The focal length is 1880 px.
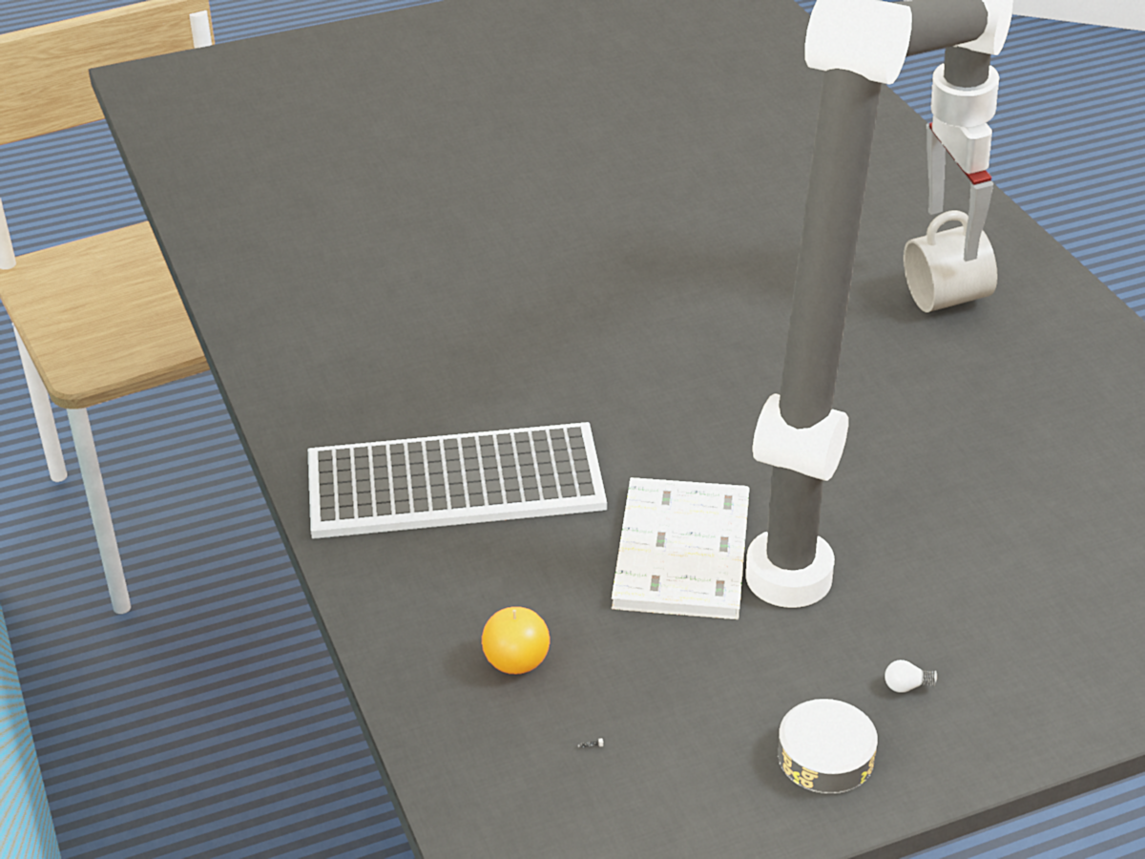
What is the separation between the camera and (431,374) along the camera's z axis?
2.117m

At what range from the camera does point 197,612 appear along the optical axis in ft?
10.214

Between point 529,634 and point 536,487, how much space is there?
249 millimetres

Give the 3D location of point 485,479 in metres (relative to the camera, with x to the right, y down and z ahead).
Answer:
(-0.091, 0.052, 1.950)

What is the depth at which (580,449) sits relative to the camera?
198.7 cm

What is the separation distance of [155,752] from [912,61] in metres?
2.605

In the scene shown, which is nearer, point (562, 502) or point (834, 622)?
point (834, 622)

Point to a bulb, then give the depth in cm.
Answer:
(907, 677), 171.9 cm

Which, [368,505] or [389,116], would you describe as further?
[389,116]

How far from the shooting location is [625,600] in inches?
71.62

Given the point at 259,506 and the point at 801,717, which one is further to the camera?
the point at 259,506

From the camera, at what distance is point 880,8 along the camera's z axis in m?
1.518

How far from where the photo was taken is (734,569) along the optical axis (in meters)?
1.845

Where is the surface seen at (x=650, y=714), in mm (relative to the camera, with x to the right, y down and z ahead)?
(71, 260, 1719)

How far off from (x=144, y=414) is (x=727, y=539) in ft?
6.248

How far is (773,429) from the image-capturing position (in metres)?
1.715

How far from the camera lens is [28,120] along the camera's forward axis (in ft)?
9.733

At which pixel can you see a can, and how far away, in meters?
[827, 745], 1.642 meters

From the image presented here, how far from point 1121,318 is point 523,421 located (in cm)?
71.4
